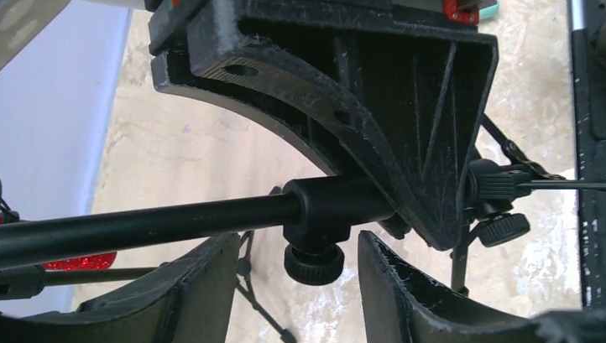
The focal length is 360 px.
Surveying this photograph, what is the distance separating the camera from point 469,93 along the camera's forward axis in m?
0.124

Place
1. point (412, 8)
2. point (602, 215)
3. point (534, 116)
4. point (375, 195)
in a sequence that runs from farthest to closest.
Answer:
1. point (534, 116)
2. point (602, 215)
3. point (375, 195)
4. point (412, 8)

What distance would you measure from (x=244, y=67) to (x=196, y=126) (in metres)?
0.521

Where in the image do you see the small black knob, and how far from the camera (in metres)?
[313, 264], 0.121 metres

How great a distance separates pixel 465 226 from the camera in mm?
149

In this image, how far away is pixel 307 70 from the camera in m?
0.081

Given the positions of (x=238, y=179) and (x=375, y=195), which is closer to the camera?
(x=375, y=195)

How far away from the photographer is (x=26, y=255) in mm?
80

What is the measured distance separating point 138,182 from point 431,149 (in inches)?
22.58

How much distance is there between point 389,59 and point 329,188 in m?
0.044

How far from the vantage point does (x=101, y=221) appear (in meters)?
0.089

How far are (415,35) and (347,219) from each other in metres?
0.060

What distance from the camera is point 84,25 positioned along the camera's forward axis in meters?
0.656

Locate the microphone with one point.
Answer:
(82, 262)

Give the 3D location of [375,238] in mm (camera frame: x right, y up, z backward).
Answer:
(26, -24, -127)

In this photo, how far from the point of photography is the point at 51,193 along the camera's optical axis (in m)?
0.605

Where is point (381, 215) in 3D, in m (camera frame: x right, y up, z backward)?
(0.029, -0.016, -0.130)

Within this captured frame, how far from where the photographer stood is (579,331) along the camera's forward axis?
3.1 centimetres

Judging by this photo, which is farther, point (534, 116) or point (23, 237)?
point (534, 116)
